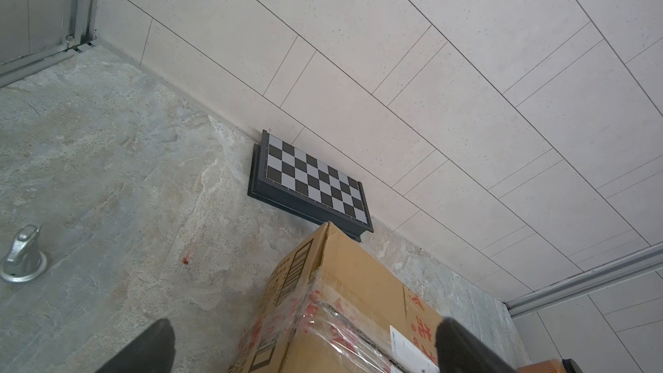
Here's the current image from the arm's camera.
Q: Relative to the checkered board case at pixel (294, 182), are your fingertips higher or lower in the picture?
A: Lower
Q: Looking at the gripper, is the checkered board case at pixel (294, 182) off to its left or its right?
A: Left
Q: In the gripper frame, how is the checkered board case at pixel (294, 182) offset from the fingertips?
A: Left by 1.1 centimeters, down by 12.8 centimeters, forward by 34.9 centimeters
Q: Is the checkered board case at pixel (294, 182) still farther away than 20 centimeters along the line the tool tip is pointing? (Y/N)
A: Y
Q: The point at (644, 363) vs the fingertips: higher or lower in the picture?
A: Lower
